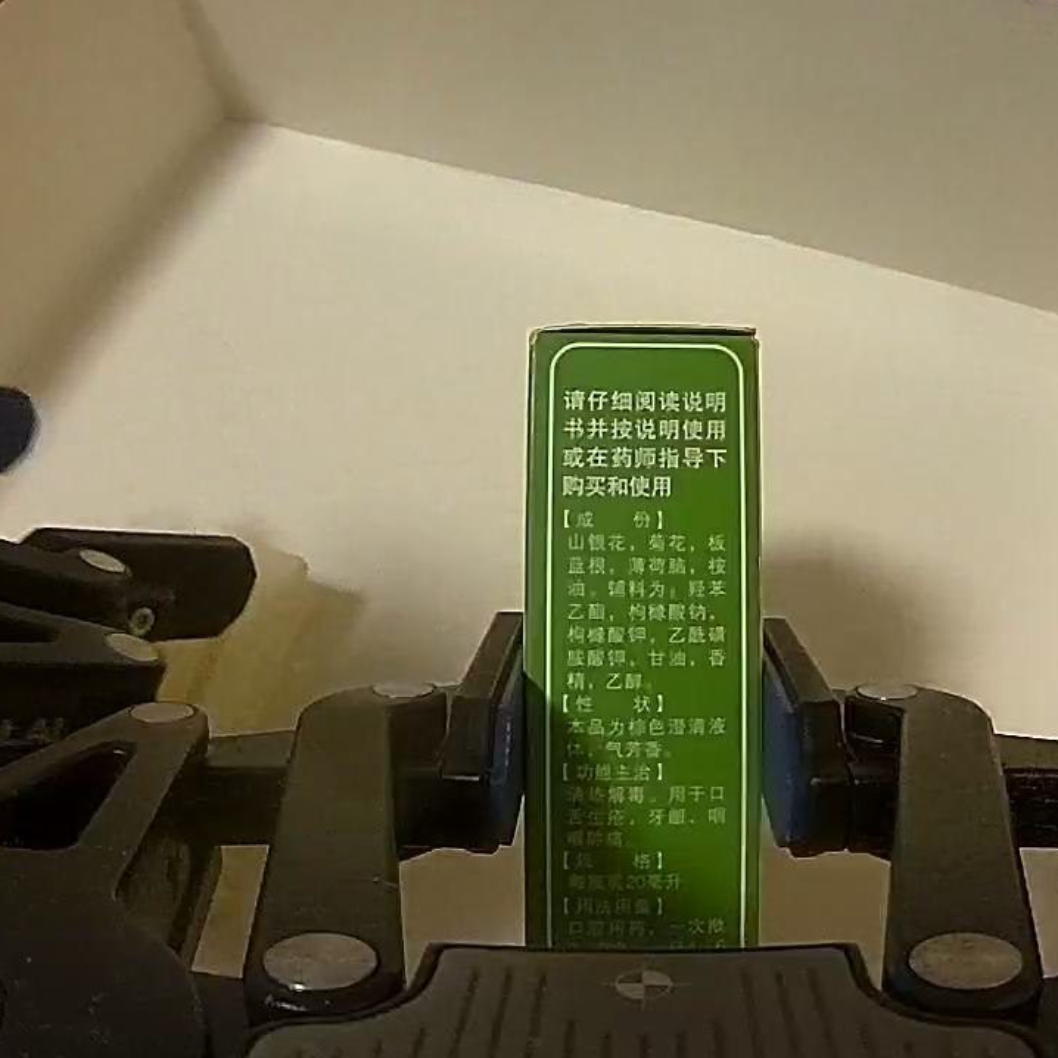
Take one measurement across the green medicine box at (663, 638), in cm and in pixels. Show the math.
True span ≈ 2.7 cm
Edge pixels: (525, 638), (758, 638)
Span in pixels = 758 - 525 = 233 px
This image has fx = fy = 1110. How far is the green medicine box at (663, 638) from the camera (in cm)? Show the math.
Depth = focal length * true span / span in pixels = 1110 * 2.7 / 233 = 12.9 cm
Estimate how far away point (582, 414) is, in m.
0.129
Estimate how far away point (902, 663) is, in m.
0.246
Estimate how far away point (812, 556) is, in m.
0.265
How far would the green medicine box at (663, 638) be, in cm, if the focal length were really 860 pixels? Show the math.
Depth = focal length * true span / span in pixels = 860 * 2.7 / 233 = 10.0 cm
